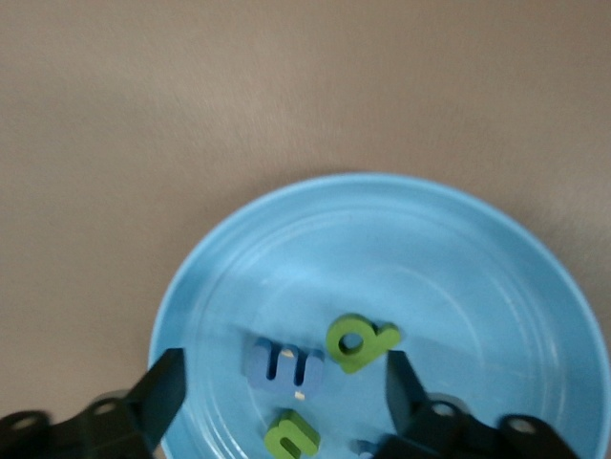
From where this photo was taken, how far away is the surface at (226, 134)? [cm] 18.0
Let me know the depth of the surface at (413, 170). [cm] 17.3
how far is it the surface at (263, 440) to the surface at (485, 369)
[cm] 11.5
Does the gap between the lens and the surface at (426, 253) exceed 29 centimeters? no
Depth of the surface at (530, 316) from the viewer? [cm] 16.3
